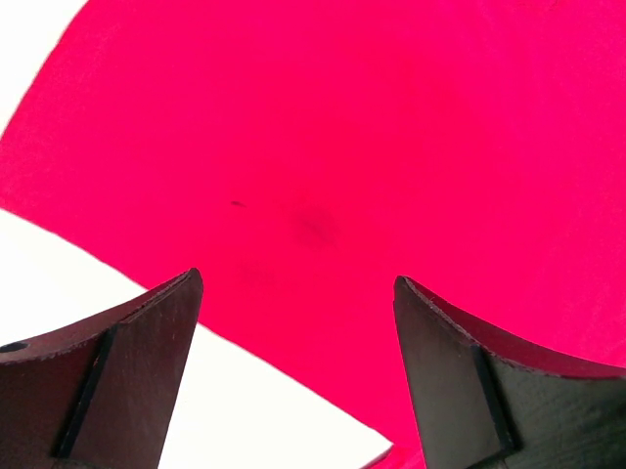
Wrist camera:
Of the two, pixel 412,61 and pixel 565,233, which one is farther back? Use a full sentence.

Of the two, pixel 412,61 and pixel 565,233, the farther is pixel 565,233.

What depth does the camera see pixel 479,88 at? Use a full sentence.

The camera is separated from pixel 479,88 by 12.1 in.

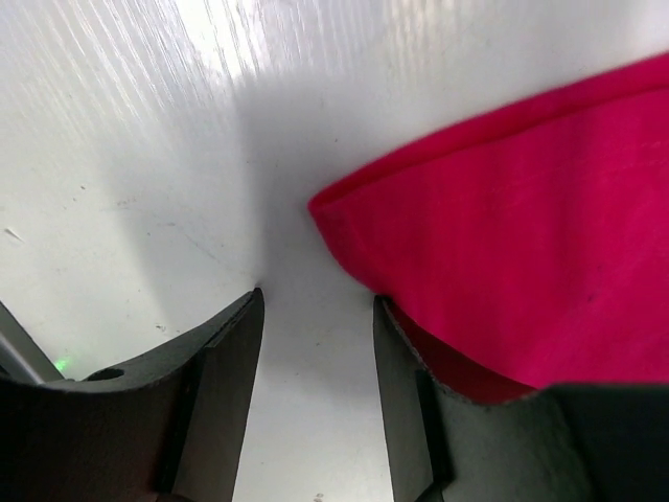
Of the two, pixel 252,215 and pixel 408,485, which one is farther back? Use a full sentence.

Of the two, pixel 252,215 and pixel 408,485, the farther is pixel 252,215.

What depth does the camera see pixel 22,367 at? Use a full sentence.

The camera is separated from pixel 22,367 by 6.7 in.

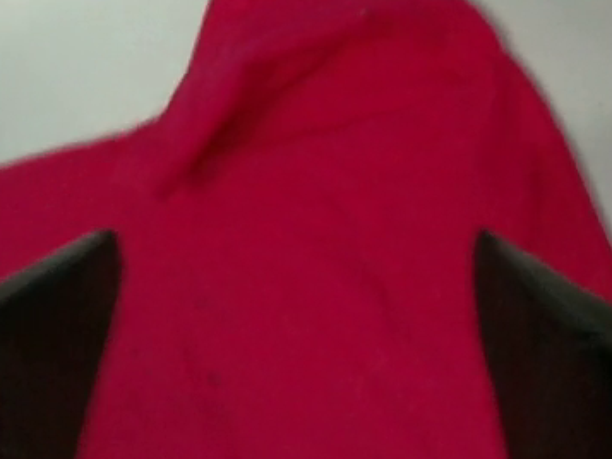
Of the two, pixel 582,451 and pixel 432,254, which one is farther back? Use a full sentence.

Of the two, pixel 582,451 and pixel 432,254, the farther is pixel 432,254.

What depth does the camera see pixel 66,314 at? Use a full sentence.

The camera is separated from pixel 66,314 by 4.8 in.

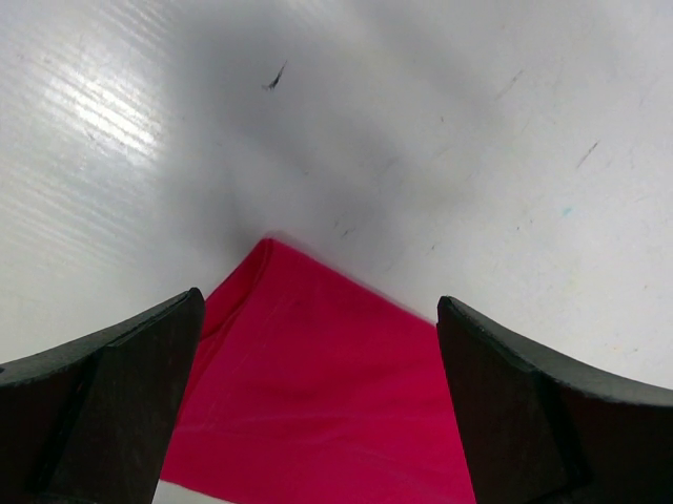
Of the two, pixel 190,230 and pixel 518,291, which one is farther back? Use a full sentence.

Of the two, pixel 190,230 and pixel 518,291, the farther is pixel 518,291.

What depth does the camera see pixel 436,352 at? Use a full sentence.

The camera is separated from pixel 436,352 by 10.3 in.

